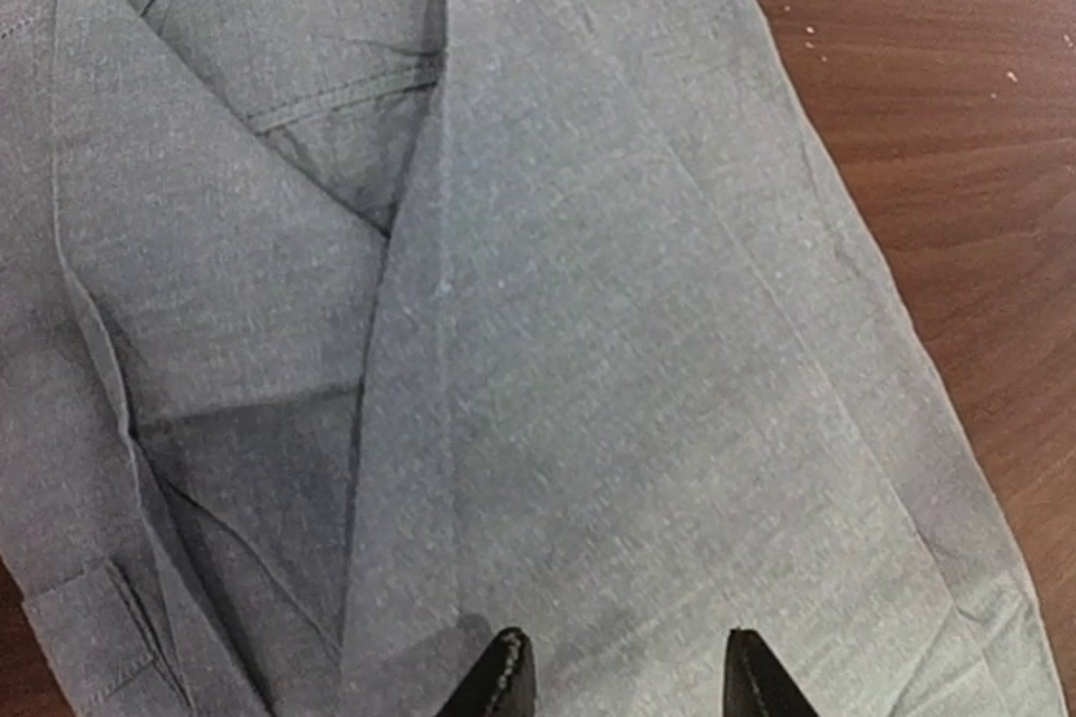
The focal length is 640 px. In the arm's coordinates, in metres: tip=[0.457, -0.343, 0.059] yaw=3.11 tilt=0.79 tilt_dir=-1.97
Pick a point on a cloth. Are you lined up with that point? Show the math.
Cloth: at (445, 301)
Where the gripper would land if lowered vertically: (572, 625)
Error right in the image ~ -0.030 m
Error up in the image ~ 0.066 m
Image right, in the arm's axes = (cos(yaw), sin(yaw)) = (cos(3.11), sin(3.11)) = (-1.000, 0.032)
Image up, in the arm's axes = (-sin(yaw), cos(yaw)) = (-0.032, -1.000)
Move = error right * image right + error up * image up = -0.030 * (-1.000, 0.032) + 0.066 * (-0.032, -1.000) = (0.028, -0.067) m
New position = tip + move = (0.457, -0.343) + (0.028, -0.067) = (0.485, -0.410) m
Distance to move = sqrt(0.028**2 + (-0.067)**2) = 0.073 m
Lined up (within 0.02 m)? 0.073 >= 0.02, so no
